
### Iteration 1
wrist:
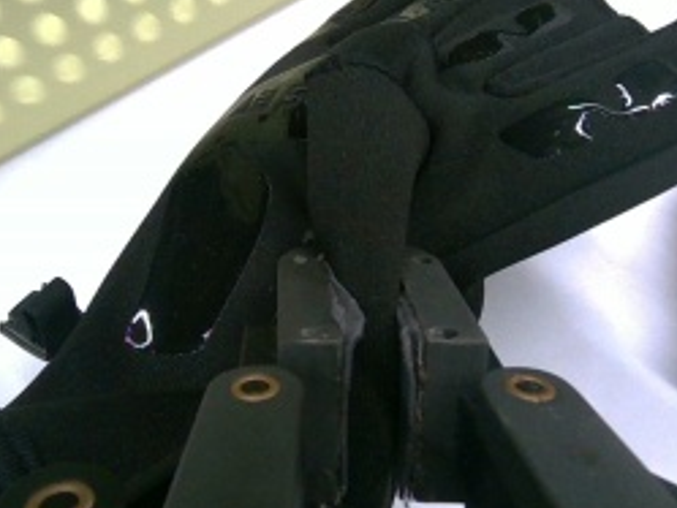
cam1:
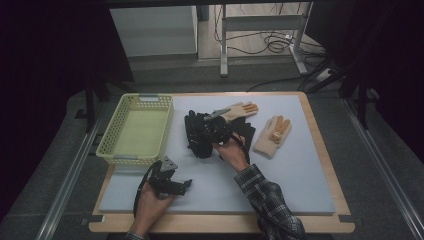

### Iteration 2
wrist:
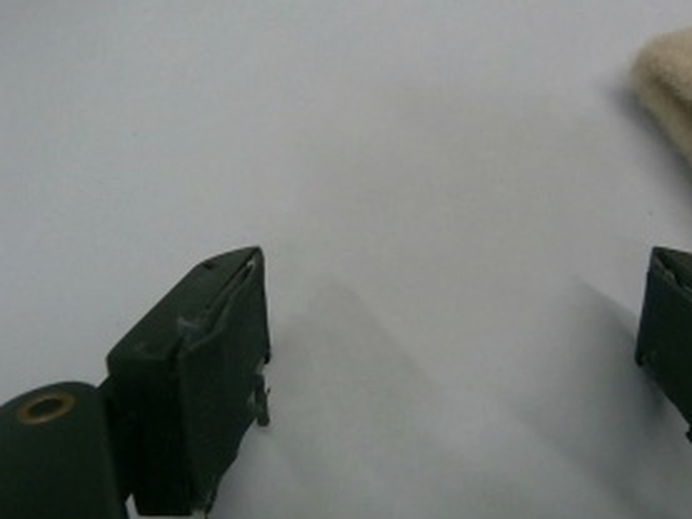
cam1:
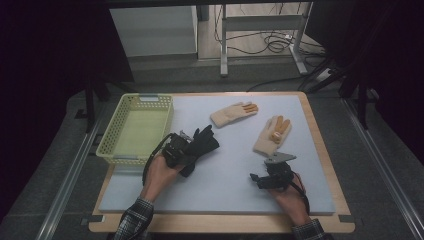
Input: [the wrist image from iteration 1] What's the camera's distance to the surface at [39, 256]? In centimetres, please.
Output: The camera is separated from the surface at [39, 256] by 18 cm.
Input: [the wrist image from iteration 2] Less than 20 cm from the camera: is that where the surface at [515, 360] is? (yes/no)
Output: yes
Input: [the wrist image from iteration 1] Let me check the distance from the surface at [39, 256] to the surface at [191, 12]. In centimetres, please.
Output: The straight-line distance between the surface at [39, 256] and the surface at [191, 12] is 10 cm.
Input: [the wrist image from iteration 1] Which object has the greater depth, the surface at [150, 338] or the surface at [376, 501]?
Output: Between the surface at [150, 338] and the surface at [376, 501], the one lying at greater depth is the surface at [150, 338].
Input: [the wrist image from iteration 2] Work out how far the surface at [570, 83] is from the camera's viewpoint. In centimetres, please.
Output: The distance between the lens and the surface at [570, 83] is 14 cm.
